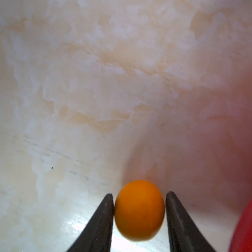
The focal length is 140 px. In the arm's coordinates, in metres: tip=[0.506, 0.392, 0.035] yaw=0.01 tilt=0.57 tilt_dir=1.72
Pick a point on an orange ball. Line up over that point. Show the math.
Orange ball: at (139, 210)
Where the gripper would land: (138, 200)
Offset right in the picture ≈ 0.002 m
Offset up in the picture ≈ 0.000 m
Picture right, in the arm's axes = (cos(yaw), sin(yaw)) = (cos(0.01), sin(0.01)) = (1.000, 0.010)
Picture up, in the arm's axes = (-sin(yaw), cos(yaw)) = (-0.010, 1.000)
Move = offset right × picture right + offset up × picture up = 0.002 × (1.000, 0.010) + 0.000 × (-0.010, 1.000) = (0.002, 0.000) m
New position = tip + move = (0.506, 0.392) + (0.002, 0.000) = (0.508, 0.392) m
Length of the move = √(0.002² + 0.000²) = 0.002 m
Lined up to begin with (within 0.02 m)? 0.002 < 0.02, so yes
